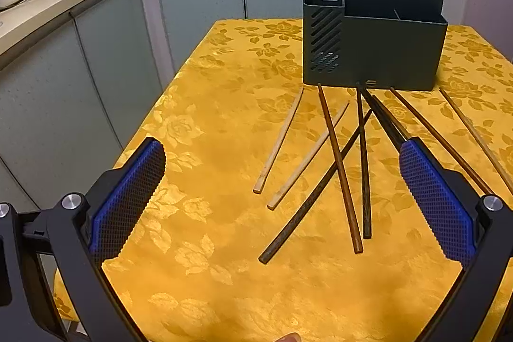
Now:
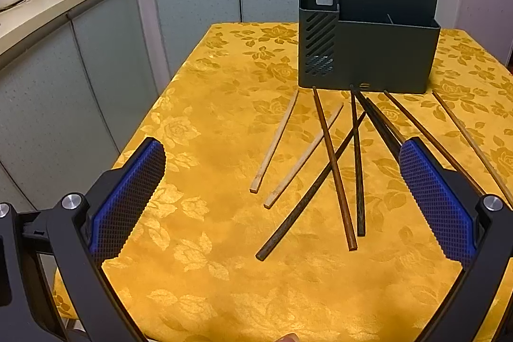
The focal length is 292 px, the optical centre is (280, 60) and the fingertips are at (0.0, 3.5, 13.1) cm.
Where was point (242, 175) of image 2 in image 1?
[246, 175]
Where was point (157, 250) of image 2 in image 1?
[158, 252]
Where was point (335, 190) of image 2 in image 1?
[341, 191]
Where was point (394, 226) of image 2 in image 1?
[402, 228]
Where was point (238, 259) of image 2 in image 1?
[242, 262]
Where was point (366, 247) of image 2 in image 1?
[372, 249]
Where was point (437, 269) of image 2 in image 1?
[446, 273]
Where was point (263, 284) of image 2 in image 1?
[267, 288]
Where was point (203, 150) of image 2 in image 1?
[207, 150]
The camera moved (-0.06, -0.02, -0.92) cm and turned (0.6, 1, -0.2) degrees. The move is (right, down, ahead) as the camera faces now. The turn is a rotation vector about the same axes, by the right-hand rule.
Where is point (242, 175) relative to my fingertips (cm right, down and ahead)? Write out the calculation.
Same point in image 1: (246, 175)
Lens distortion: small
Corrected for the turn = (246, 175) rotated by (-0.6, -1, 0.2) degrees = (240, 179)
Shift in y = 179 - 175 = 4 px, too small to triangulate
Estimated depth ≈ 29.9 cm
Right of the camera ≈ -4.1 cm
Down from the camera ≈ 12.5 cm
Offset = (right, down, depth) - fingertips = (-4.1, 12.5, 29.9) - (0.0, 3.5, 13.1) = (-4.1, 9.0, 16.8) cm
If I closed now, would that point be between the fingertips? no
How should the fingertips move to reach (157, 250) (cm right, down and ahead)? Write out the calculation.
Same point in image 1: (158, 252)
Lens distortion: too large to triangulate
Estimated depth ≈ 20.9 cm
Right of the camera ≈ -11.3 cm
Down from the camera ≈ 17.4 cm
Offset = (right, down, depth) - fingertips = (-11.3, 17.4, 20.9) - (0.0, 3.5, 13.1) = (-11.3, 13.9, 7.8) cm
If I closed now, would that point be between the fingertips? no
